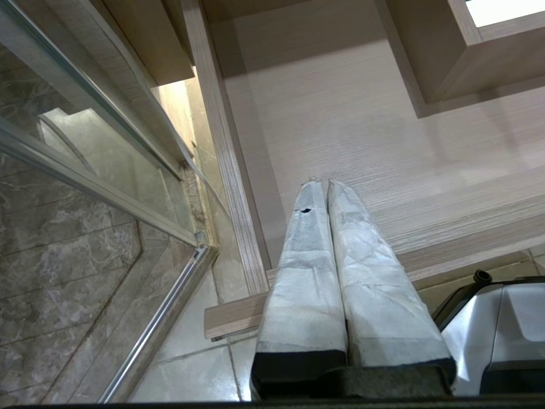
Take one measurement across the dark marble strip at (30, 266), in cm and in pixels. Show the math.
Physical size ≈ 7.5 cm
Edges: (26, 249), (37, 289)
Size in pixels = √((37 - 26)² + (289 - 249)²) = 41 px
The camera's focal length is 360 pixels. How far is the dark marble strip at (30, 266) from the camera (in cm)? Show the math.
Distance = focal length × physical size / size in pixels = 360 × 7.5 / 41 = 65.9 cm
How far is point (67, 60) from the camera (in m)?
0.332
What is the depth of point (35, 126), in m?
0.253
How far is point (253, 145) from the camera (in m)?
0.447
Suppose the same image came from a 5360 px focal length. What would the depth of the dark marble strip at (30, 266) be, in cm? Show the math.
Distance = focal length × physical size / size in pixels = 5360 × 7.5 / 41 = 980.5 cm
